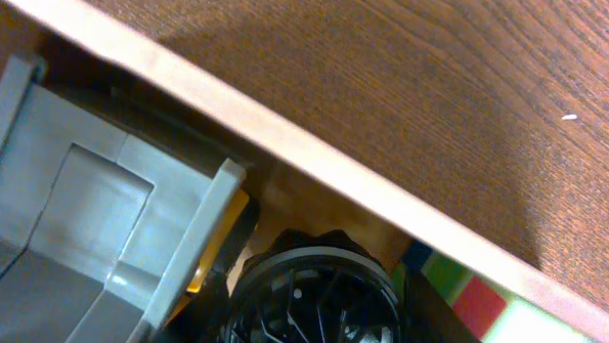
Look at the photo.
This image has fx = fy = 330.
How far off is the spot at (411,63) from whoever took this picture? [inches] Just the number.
5.0

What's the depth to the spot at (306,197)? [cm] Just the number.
13.3

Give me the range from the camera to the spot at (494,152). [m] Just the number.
0.135

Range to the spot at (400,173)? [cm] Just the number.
13.5

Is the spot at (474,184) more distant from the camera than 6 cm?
Yes

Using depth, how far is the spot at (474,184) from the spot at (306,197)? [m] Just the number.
0.069

